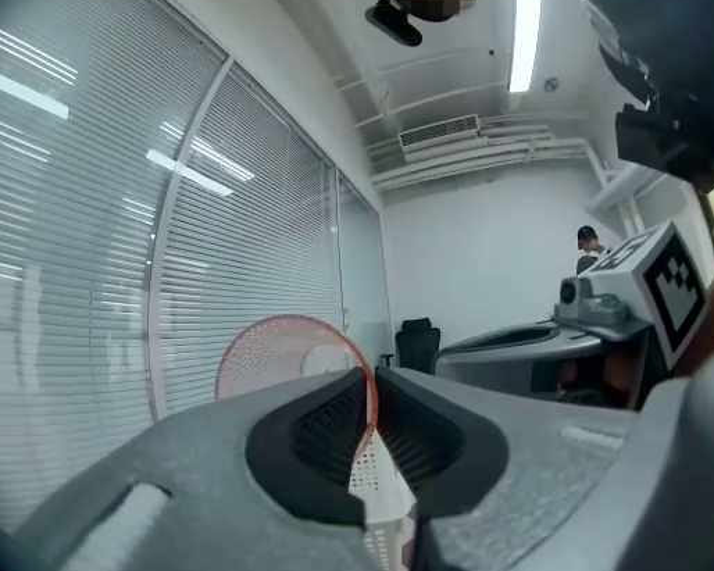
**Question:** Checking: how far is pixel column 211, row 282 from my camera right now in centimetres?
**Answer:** Pixel column 211, row 282 sits about 64cm away.

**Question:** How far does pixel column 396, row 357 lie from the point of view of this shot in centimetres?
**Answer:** About 229cm.

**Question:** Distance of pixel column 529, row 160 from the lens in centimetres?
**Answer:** Pixel column 529, row 160 sits about 174cm away.

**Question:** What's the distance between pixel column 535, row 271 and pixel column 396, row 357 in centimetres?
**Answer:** About 187cm, straight-line.

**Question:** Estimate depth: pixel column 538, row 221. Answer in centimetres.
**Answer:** The depth is 189cm.

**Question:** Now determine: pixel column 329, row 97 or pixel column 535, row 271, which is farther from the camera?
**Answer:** Pixel column 535, row 271 is deeper.

